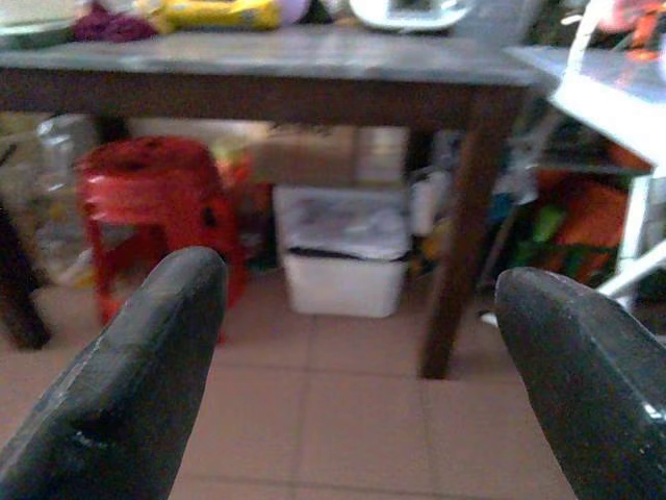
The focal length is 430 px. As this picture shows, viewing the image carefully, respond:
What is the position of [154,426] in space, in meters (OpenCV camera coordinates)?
(-0.028, 0.027, 0.065)

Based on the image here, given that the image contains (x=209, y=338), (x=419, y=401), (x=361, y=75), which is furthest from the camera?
(x=419, y=401)

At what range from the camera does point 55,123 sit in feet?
3.79

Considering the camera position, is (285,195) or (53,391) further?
(285,195)

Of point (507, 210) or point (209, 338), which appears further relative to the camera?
point (507, 210)

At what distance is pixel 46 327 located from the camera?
1054 millimetres

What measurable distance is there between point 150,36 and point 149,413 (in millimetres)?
893

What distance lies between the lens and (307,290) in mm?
1112

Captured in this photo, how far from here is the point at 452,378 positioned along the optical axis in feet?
3.30

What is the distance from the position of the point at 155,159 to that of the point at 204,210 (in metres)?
0.15

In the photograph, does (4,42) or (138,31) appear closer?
(4,42)

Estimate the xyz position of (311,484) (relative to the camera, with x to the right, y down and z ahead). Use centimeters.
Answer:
(-5.1, 45.1, 80.6)

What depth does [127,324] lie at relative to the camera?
6.6 centimetres

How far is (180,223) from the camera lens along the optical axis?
2.974ft

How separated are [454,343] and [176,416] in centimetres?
92.2

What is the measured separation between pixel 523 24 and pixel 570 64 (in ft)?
1.76

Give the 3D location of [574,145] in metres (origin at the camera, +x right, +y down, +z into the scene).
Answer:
(0.603, -0.263, 1.078)

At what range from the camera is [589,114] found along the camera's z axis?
530 mm

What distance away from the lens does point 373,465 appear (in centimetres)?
83.6

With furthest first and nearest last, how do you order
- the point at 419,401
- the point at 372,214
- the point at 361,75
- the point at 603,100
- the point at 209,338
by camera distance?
the point at 372,214
the point at 419,401
the point at 361,75
the point at 603,100
the point at 209,338

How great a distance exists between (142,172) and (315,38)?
0.45 meters

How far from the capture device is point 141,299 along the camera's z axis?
7.2 cm

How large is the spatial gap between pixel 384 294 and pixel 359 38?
1.966ft
